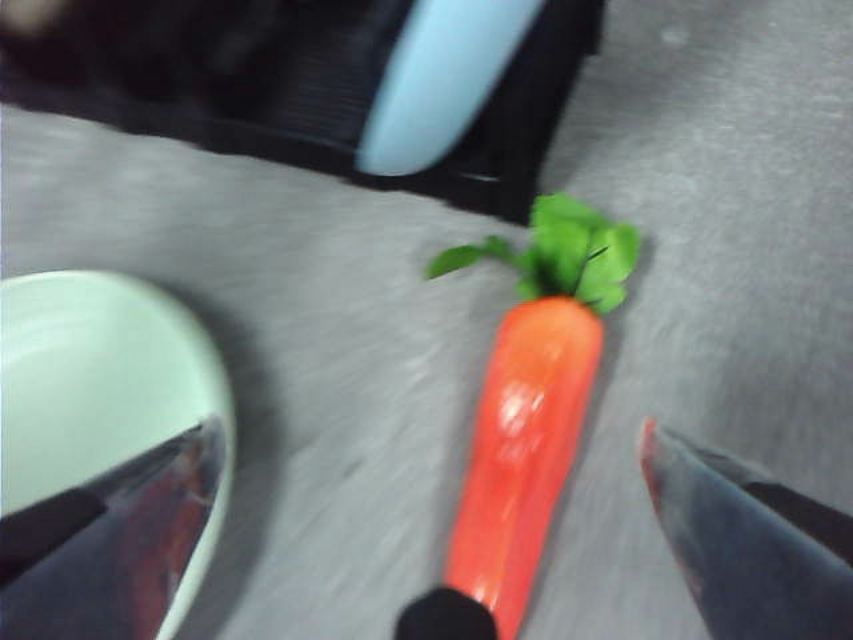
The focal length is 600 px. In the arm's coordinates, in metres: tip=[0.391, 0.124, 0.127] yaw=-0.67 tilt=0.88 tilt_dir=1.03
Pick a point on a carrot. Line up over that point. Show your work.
Carrot: pixel (532, 442)
Going straight down, the gripper lands at: (469, 503)
Error right in the image ≈ 0.023 m
Error up in the image ≈ 0.018 m
Image right, in the arm's axes = (cos(yaw), sin(yaw)) = (cos(-0.67), sin(-0.67)) = (0.784, -0.621)
Image up, in the arm's axes = (-sin(yaw), cos(yaw)) = (0.621, 0.784)
Move = error right * image right + error up * image up = 0.023 * (0.784, -0.621) + 0.018 * (0.621, 0.784) = (0.029, 0.000) m
Target = tip + move = (0.391, 0.124) + (0.029, 0.000) = (0.420, 0.124) m
Distance to move = sqrt(0.029^2 + 0.000^2) = 0.029 m
Already lined up (within 0.02 m)? 0.029 >= 0.02, so no
